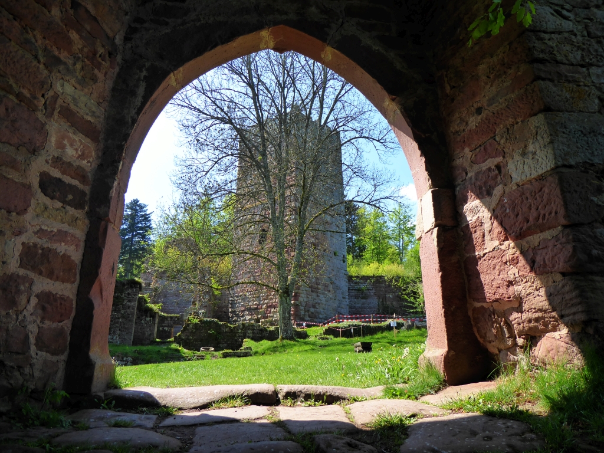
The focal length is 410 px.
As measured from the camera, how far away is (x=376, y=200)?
40.0 feet

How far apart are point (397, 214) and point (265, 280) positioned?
16.6 feet

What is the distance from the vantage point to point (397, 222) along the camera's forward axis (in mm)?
31281

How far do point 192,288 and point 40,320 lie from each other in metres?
10.5

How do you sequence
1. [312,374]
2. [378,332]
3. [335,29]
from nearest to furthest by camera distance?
[335,29] → [312,374] → [378,332]

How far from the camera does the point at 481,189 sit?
9.37 ft

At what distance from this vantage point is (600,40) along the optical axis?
2.66 metres

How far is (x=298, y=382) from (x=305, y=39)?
3081 millimetres

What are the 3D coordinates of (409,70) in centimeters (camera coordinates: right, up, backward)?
(88, 128, -338)

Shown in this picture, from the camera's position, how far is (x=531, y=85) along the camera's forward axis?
8.19 ft

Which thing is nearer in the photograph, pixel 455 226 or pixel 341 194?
pixel 455 226

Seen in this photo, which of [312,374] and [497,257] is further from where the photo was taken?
[312,374]

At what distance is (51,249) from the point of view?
2404 millimetres

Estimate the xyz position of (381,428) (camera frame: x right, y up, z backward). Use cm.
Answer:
(39, -99, -202)

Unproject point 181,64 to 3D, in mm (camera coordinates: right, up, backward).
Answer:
(-899, 1213, -3088)

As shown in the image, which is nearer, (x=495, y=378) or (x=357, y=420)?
(x=357, y=420)

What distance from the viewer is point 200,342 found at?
12.9 m

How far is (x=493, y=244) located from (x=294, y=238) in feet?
36.1

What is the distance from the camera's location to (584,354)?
201cm

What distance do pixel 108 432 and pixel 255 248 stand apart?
11965 mm

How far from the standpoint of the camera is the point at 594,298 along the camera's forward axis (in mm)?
2074

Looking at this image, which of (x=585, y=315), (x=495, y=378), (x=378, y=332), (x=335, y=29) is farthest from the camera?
(x=378, y=332)

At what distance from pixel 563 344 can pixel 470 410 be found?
0.59 metres
